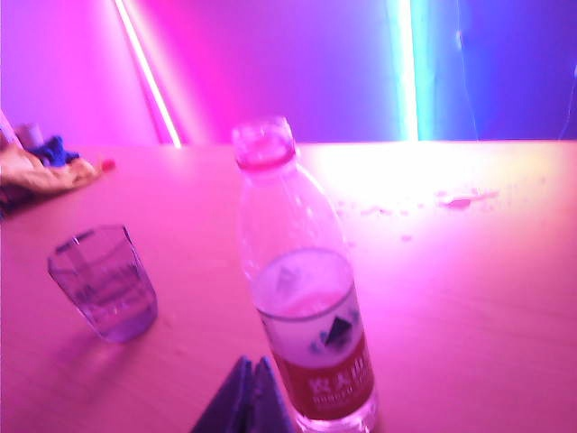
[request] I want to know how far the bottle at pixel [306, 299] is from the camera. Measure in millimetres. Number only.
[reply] 228
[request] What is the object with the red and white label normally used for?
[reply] Holding drinking water
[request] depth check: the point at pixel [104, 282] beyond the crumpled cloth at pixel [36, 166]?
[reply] No.
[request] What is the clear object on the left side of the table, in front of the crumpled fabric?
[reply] It is a drinking glass.
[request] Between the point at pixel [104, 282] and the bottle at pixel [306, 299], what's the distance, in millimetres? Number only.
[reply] 256
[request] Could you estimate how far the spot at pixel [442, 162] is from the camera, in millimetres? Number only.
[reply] 643
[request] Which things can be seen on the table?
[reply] Plastic bottle, drinking glass, crumpled cloth, spilled droplets
